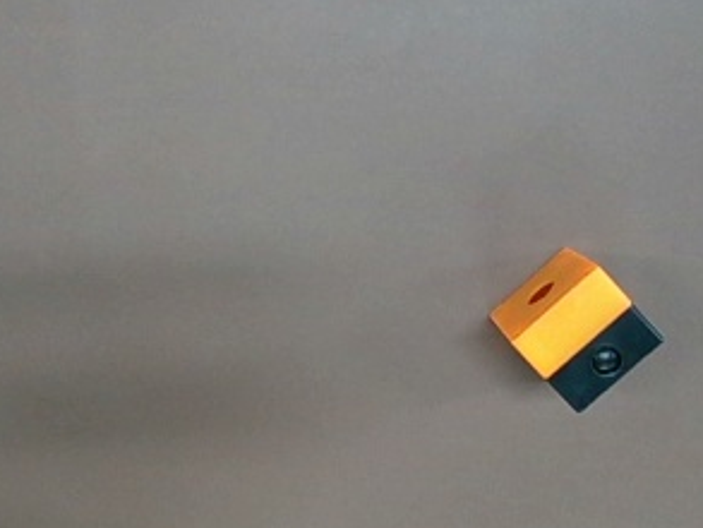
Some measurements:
[request] What depth would a depth sensor at the camera report for the spot at pixel (596, 430), in meters? Reply in plain English.
[reply] Approximately 0.677 m.
[request] What's the camera's distance to the orange block near (572, 325), in meters? Reply in plain English.
[reply] About 0.584 m.
[request] Say how far the spot at pixel (195, 109) is from the orange block near (572, 325). In meters, please. Reply in plain English.
[reply] Straight line: 0.282 m.
[request] Camera distance of the spot at pixel (682, 270), in meters? Reply in plain English.
[reply] Around 0.658 m.
[request] Range to the spot at pixel (195, 109), in meters? Reply in plain English.
[reply] The camera is 0.620 m from the spot at pixel (195, 109).
[request] What is the distance between the camera and the spot at pixel (25, 116), in meters? Reply in plain English.
[reply] 0.615 m, roughly.
[request] Kindly provide the distance between the spot at pixel (229, 3) and the spot at pixel (533, 512). In meters, please. Reply in plain English.
[reply] Close to 0.420 m.
